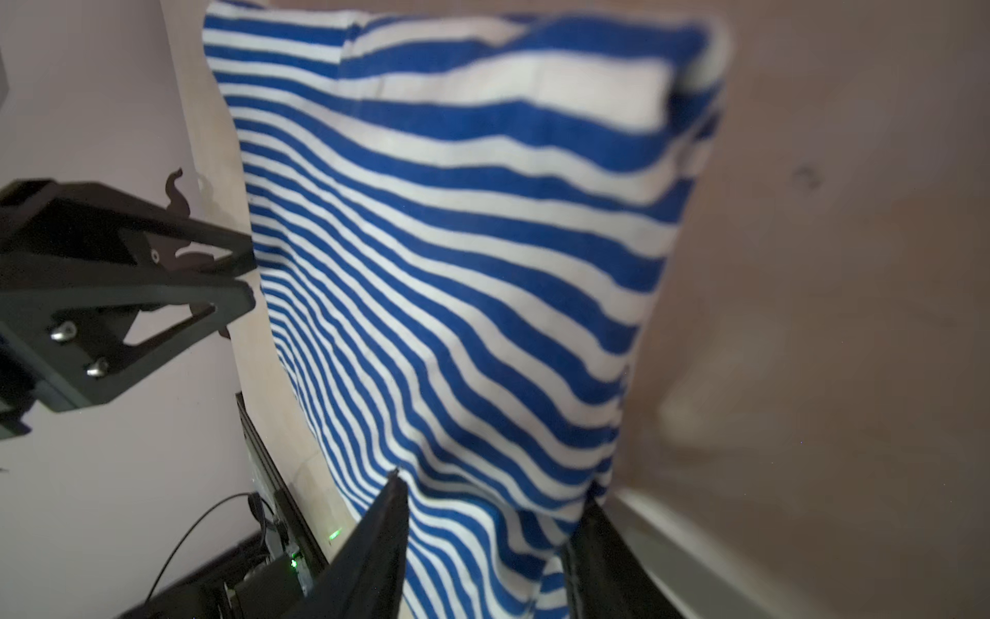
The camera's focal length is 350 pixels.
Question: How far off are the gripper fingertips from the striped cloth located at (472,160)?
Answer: about 8.0 cm

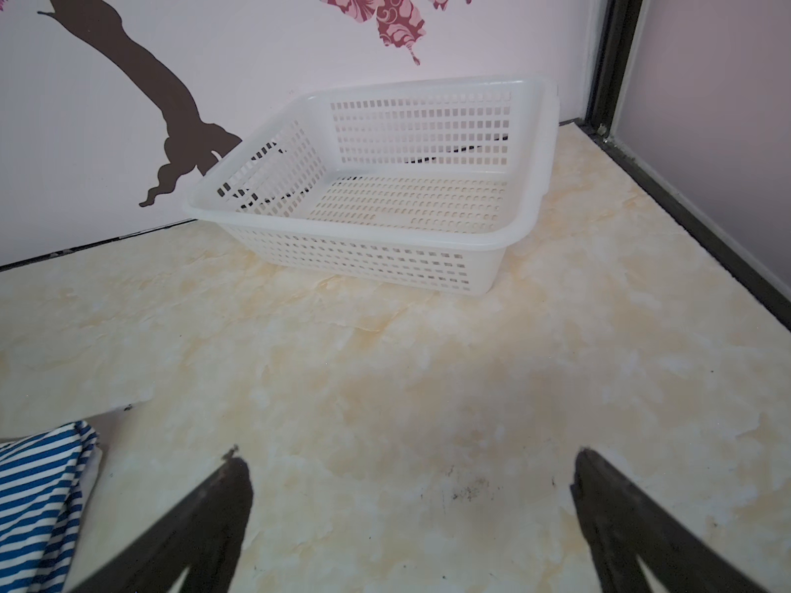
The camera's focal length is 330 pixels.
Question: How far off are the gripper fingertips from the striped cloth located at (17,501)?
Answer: about 36.7 cm

